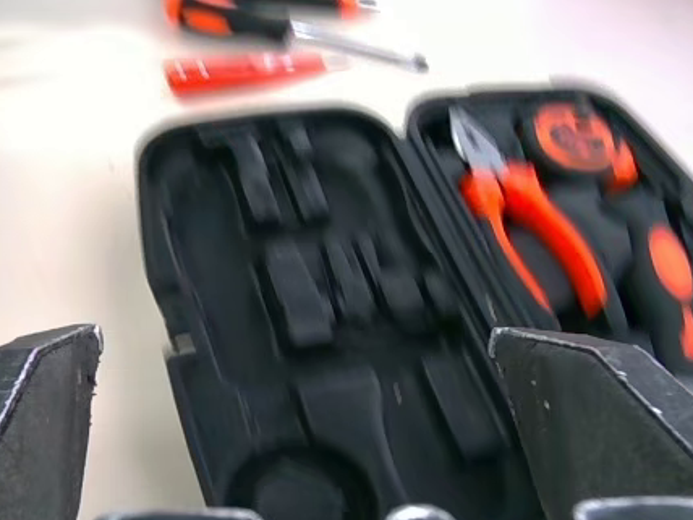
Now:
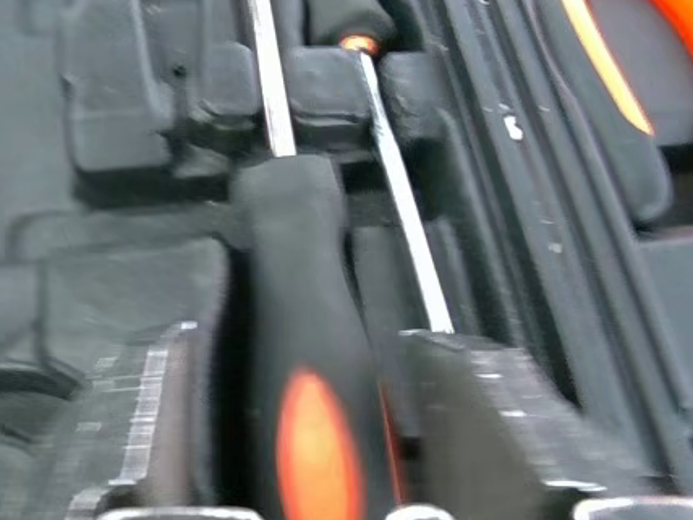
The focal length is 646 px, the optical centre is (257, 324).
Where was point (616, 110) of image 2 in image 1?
[532, 297]
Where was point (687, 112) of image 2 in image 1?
[564, 295]
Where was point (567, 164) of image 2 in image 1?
[516, 323]
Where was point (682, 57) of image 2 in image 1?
[557, 263]
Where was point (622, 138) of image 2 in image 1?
[538, 308]
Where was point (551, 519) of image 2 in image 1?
on the gripper
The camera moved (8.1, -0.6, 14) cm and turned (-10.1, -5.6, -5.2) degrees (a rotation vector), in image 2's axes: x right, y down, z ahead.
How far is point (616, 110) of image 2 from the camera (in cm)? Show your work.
Same point in image 1: (532, 297)
Lens distortion: small
Without the rotation = (532, 297) rotated by (10.1, 5.6, 5.2) degrees = (624, 207)
Shift in y = 207 - 110 = 97 px
Pixels from centre = 207 - 324 = -117 px
Depth = (focal length * move down - pixels from centre * move ahead) / shift = (646 * (-0.6) - (-117) * 14) / 97 = (-387.6 - (-1638)) / 97 = 1250.4 / 97 = 12.9 cm
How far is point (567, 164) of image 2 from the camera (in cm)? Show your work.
Same point in image 1: (516, 323)
Lens distortion: small
Without the rotation = (516, 323) rotated by (10.1, 5.6, 5.2) degrees = (601, 233)
Shift in y = 233 - 164 = 69 px
Pixels from centre = 233 - 324 = -91 px
Depth = (focal length * move down - pixels from centre * move ahead) / shift = (646 * (-0.6) - (-91) * 14) / 69 = (-387.6 - (-1274)) / 69 = 886.4 / 69 = 12.8 cm
